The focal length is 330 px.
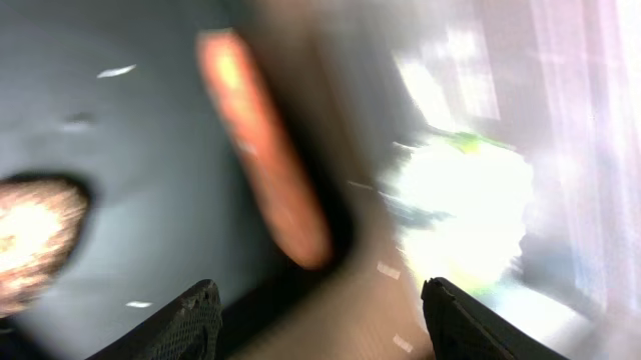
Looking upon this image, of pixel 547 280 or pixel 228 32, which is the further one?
pixel 547 280

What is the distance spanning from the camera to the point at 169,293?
0.18 meters

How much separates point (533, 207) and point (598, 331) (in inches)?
4.01

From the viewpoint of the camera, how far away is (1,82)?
0.14 metres

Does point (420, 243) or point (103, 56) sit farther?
point (420, 243)

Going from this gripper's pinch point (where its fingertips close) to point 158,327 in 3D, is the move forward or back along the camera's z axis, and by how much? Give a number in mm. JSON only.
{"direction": "back", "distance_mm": 31}

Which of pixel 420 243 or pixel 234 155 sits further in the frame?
pixel 420 243

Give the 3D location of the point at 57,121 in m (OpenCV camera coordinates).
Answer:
(-0.124, -0.028, 0.151)

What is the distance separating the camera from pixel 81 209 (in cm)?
15.5

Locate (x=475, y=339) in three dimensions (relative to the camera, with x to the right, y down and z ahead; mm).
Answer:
(31, 33, 66)

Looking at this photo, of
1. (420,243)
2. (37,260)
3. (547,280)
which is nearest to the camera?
(37,260)

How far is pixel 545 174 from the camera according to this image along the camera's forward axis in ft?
0.84

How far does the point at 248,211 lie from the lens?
7.64 inches

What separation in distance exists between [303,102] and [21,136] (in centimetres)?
14.1

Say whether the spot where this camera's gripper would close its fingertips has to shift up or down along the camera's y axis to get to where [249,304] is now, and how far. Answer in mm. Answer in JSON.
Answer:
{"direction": "down", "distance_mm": 44}

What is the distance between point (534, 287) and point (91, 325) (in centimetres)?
32.1

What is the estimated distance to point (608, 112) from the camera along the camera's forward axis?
0.27 m

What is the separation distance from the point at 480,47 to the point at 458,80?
0.03 m

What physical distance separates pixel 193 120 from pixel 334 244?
0.10 meters

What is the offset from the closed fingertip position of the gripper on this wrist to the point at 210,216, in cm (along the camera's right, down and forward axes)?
(-6.3, -1.3, 9.0)

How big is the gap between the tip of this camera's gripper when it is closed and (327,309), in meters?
0.15

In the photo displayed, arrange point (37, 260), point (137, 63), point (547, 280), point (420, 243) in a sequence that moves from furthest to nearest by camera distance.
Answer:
1. point (547, 280)
2. point (420, 243)
3. point (137, 63)
4. point (37, 260)

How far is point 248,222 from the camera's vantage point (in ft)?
0.64

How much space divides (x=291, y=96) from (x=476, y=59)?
0.514ft

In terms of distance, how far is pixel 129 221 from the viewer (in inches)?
6.62

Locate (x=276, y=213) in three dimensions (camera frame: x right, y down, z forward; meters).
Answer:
(-0.025, 0.018, 0.180)

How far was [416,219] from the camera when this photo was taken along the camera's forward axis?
0.793 ft
